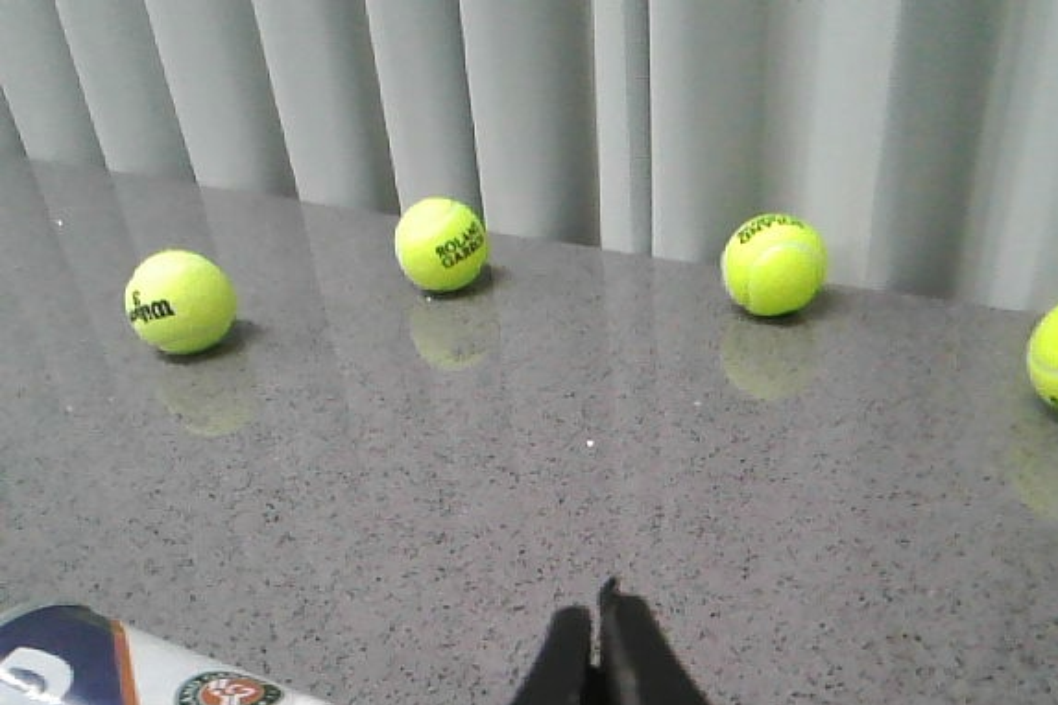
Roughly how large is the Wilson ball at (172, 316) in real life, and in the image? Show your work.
Actual span ≈ 6.6 cm
Edges: (157, 348), (202, 257)
Apparent span = √((202 - 157)² + (348 - 257)²) = 102 px
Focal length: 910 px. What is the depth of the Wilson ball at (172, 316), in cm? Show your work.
Distance from the camera = focal length × actual span / apparent span = 910 × 6.6 / 102 = 58.9 cm
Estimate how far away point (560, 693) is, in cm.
8.9
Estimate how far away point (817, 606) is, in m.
0.387
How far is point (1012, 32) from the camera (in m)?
0.569
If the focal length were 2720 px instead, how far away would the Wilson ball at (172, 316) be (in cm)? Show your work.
Distance from the camera = focal length × actual span / apparent span = 2720 × 6.6 / 102 = 176.0 cm
